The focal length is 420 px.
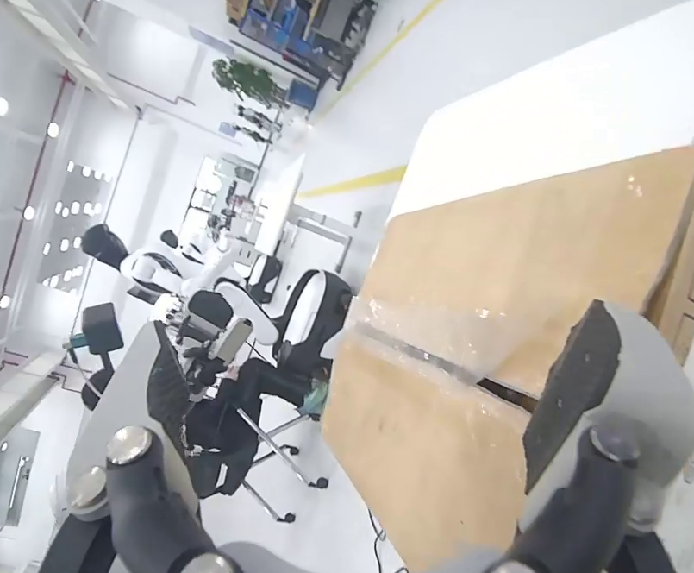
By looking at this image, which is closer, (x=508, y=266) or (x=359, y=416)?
(x=508, y=266)

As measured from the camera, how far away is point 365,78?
4327 millimetres

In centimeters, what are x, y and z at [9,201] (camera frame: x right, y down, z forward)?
(-531.8, -131.5, 662.8)

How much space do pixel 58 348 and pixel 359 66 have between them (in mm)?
6514

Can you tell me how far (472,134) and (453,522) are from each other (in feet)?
2.027

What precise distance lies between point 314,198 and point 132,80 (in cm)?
442.3

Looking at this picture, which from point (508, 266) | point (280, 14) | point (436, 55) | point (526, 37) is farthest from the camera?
point (280, 14)

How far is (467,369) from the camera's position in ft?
0.763

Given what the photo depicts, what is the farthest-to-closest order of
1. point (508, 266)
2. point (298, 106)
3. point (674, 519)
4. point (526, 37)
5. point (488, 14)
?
point (298, 106) > point (488, 14) > point (526, 37) > point (508, 266) > point (674, 519)

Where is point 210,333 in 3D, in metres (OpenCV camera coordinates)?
(-0.168, 0.059, 0.506)

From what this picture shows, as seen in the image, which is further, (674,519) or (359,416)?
(359,416)

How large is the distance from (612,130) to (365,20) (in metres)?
5.665

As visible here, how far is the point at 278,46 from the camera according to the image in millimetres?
5595

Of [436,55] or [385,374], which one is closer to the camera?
[385,374]

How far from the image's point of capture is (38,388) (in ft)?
21.184

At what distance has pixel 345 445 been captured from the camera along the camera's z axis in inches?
14.27

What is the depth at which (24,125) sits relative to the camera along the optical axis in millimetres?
6563

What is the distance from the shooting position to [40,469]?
6092 millimetres

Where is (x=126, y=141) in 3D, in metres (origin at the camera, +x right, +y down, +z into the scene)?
(-3.752, -2.402, 7.211)

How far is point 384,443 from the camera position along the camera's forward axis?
0.298 m

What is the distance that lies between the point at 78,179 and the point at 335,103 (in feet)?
15.109

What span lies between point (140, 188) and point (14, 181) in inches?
72.23

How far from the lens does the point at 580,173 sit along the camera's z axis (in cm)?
20.2
